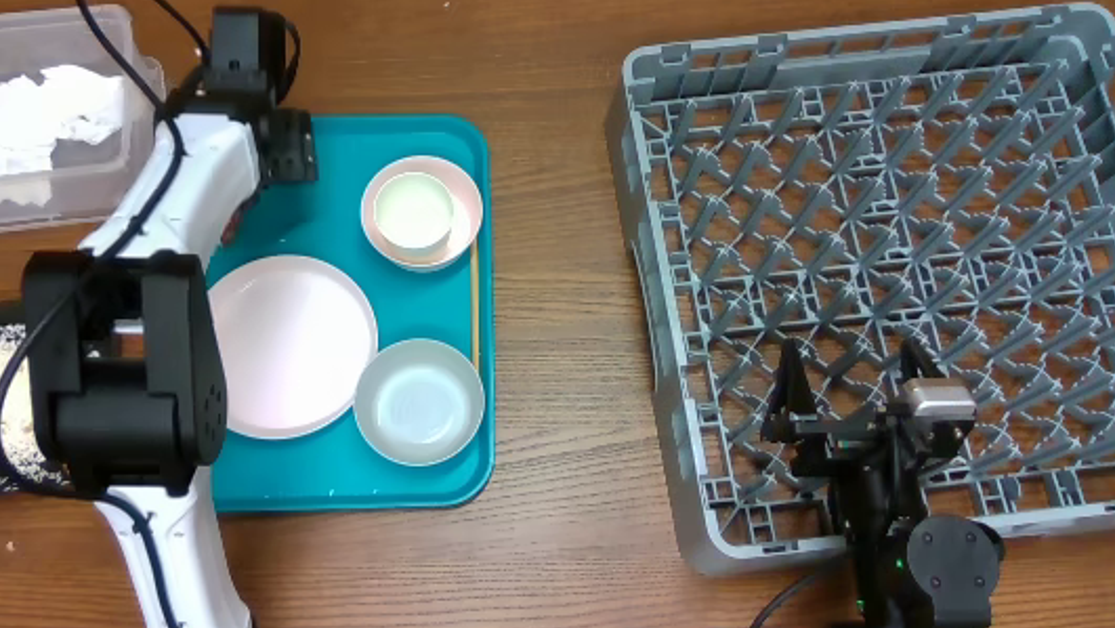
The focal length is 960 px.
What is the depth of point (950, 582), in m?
0.582
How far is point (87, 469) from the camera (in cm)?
54.1
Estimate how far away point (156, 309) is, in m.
0.512
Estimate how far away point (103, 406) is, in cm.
52.6
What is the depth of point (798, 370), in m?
0.721
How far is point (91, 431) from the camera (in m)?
0.527
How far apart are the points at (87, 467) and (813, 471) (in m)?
0.510
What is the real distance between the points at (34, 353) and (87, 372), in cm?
3.0
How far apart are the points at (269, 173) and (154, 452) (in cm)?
39.8
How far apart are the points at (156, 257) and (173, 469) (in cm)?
12.0
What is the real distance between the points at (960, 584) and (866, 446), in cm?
12.4
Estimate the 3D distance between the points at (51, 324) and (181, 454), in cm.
9.9
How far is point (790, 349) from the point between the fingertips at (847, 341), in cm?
5.2
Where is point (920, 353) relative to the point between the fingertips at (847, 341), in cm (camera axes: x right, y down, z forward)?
4.9, 0.9, -1.9
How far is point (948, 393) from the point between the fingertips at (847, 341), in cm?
8.2
